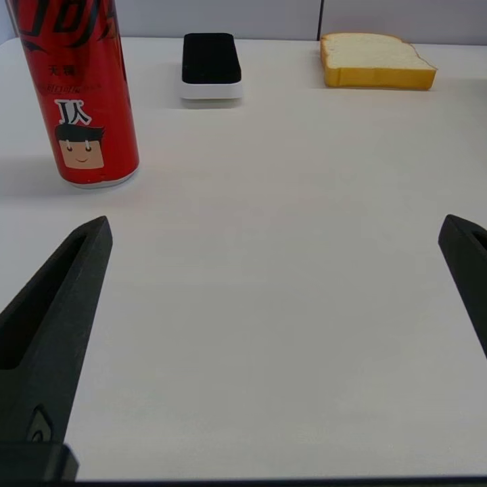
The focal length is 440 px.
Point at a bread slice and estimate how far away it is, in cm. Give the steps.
Position in the image: (370, 60)
Endpoints: (321, 59), (428, 62)
Span in pixels = sqrt((428 - 321)**2 + (62 - 59)**2) = 107 px
True span ~ 11.7 cm
Distance from the camera = focal length * true span / span in pixels = 440 * 11.7 / 107 = 48.1 cm
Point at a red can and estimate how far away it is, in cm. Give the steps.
Position in the image: (83, 95)
Endpoints: (37, 96), (127, 82)
Span in pixels = sqrt((127 - 37)**2 + (96 - 82)**2) = 91 px
True span ~ 5.7 cm
Distance from the camera = focal length * true span / span in pixels = 440 * 5.7 / 91 = 27.6 cm
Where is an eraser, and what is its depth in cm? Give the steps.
Position in the image: (210, 63)
Endpoints: (181, 66), (240, 66)
Span in pixels = 240 - 181 = 59 px
True span ~ 6.3 cm
Distance from the camera = focal length * true span / span in pixels = 440 * 6.3 / 59 = 47.0 cm
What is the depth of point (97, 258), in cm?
11.7
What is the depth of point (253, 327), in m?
0.233
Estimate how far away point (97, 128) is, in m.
0.292
